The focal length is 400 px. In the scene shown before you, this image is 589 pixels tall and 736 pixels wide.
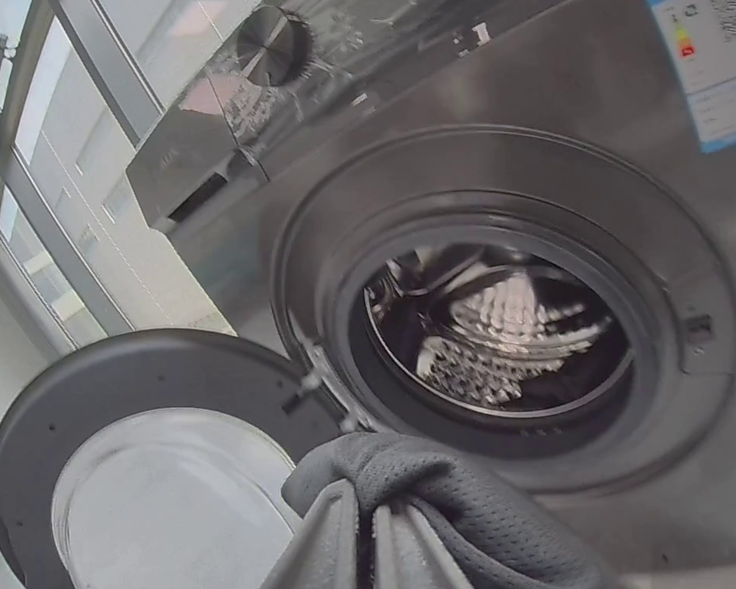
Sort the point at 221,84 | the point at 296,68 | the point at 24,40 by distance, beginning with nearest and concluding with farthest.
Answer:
1. the point at 296,68
2. the point at 221,84
3. the point at 24,40

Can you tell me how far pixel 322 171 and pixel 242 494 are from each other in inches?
12.46

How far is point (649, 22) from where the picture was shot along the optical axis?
16.3cm

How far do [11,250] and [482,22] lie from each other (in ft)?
13.993

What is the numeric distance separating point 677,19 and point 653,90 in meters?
0.043

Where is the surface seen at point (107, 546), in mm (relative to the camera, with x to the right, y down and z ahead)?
(-280, 279, 344)

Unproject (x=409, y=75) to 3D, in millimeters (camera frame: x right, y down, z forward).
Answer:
(28, -141, 236)

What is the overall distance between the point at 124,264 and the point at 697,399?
2495 mm

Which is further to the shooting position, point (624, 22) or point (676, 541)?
point (676, 541)

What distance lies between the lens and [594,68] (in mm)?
191

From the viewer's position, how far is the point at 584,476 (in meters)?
0.392

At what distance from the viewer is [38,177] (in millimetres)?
2024

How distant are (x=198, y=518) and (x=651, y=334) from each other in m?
0.457

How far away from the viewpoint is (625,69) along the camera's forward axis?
0.184 meters

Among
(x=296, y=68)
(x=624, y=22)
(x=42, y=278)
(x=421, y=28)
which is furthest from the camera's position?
(x=42, y=278)

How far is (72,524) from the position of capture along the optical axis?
33.2 cm

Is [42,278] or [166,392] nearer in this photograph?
[166,392]

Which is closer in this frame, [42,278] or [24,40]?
[24,40]

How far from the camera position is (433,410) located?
0.509 meters

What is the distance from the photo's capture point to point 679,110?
0.597ft

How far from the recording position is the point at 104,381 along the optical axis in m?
0.351

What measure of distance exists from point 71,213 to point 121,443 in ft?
7.958

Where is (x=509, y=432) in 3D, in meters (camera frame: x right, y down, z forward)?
(0.177, 0.174, 0.476)
